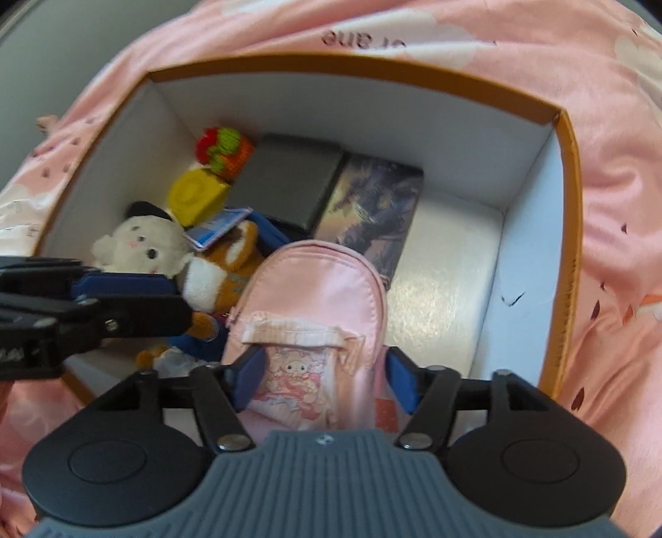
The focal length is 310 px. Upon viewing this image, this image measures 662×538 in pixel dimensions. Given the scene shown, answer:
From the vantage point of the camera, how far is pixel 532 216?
0.147 meters

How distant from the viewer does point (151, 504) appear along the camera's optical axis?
0.122 ft

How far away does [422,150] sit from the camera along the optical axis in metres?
0.174

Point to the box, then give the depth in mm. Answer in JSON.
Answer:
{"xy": [567, 174], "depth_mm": 106}

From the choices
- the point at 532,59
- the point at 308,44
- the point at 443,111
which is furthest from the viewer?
the point at 308,44

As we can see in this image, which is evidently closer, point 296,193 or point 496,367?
point 496,367

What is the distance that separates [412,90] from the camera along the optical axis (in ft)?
0.426

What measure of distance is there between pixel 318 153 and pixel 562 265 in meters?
0.174

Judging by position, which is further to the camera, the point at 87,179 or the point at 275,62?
the point at 87,179

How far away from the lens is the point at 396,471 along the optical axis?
0.160 ft

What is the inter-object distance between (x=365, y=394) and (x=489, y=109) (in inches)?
5.71

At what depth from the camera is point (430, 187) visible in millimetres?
207

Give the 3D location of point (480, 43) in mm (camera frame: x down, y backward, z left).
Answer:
(-212, -189, -138)

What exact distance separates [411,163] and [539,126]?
0.305 feet

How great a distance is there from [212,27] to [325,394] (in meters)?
0.401

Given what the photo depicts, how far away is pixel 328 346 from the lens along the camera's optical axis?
0.415ft

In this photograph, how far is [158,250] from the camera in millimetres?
190

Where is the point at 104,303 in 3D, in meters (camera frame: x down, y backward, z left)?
(0.009, -0.105, 0.091)
